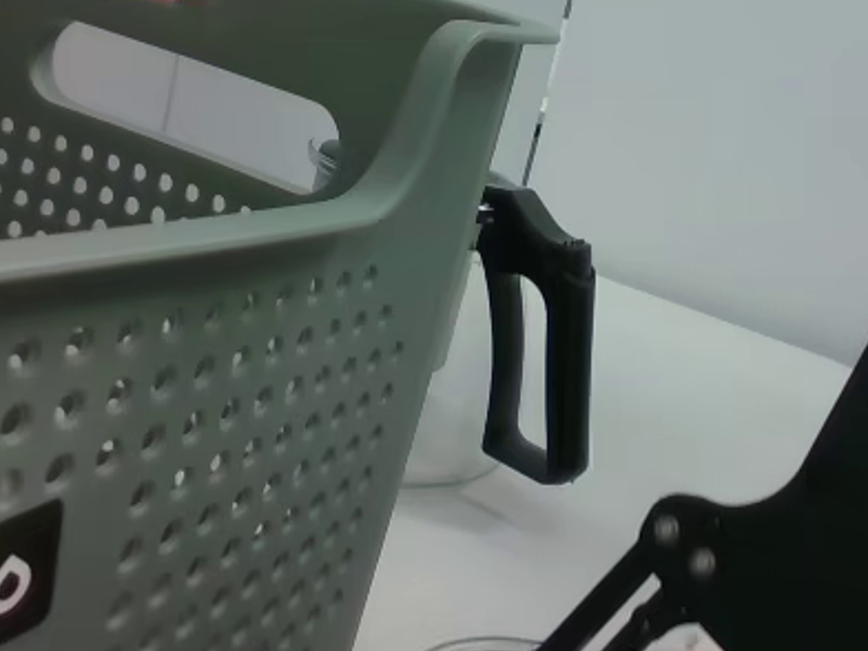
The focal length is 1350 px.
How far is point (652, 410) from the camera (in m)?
0.66
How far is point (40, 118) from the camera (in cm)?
40.6
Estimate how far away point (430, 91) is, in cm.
25.9
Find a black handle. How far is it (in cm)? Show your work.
Pixel: (523, 240)
Edge pixels: (533, 192), (543, 484)
Size in the image = √((543 − 533)² + (484 − 192)²) = 292 px
Physical size ≈ 10.7 cm
Distance = focal length × physical size ÷ size in the image = 1350 × 10.7 ÷ 292 = 49.5 cm
